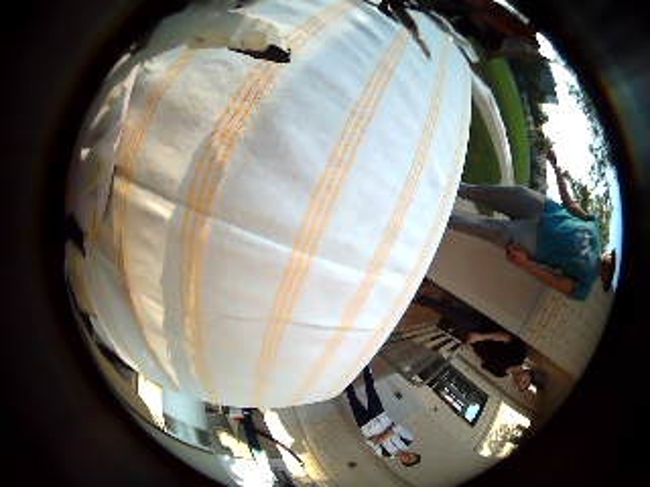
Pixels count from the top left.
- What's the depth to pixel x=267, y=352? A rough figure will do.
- 10cm
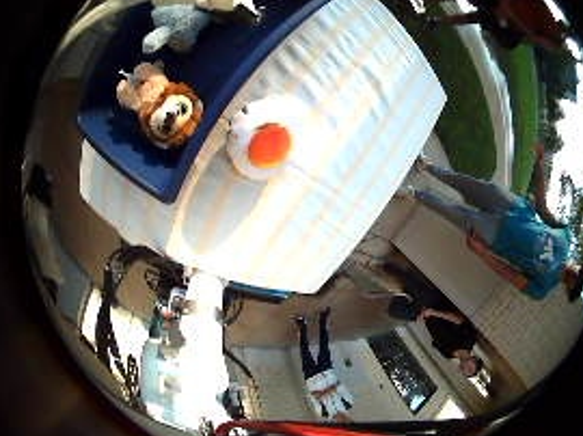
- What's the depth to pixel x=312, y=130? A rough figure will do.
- 25cm
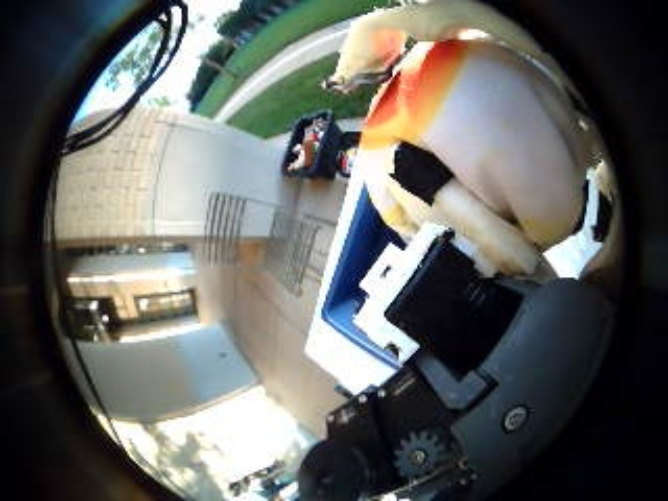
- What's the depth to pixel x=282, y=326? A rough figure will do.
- 175cm
